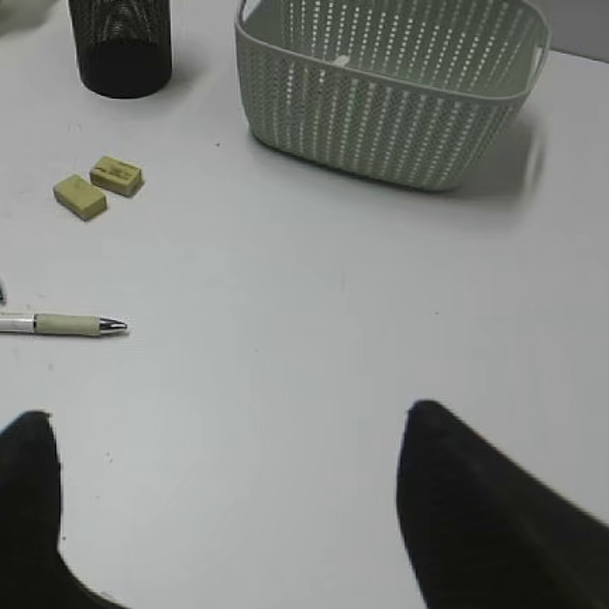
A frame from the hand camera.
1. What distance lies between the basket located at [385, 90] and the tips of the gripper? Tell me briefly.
Distance from the claw tips to the basket located at [385, 90] is estimated at 379 mm.
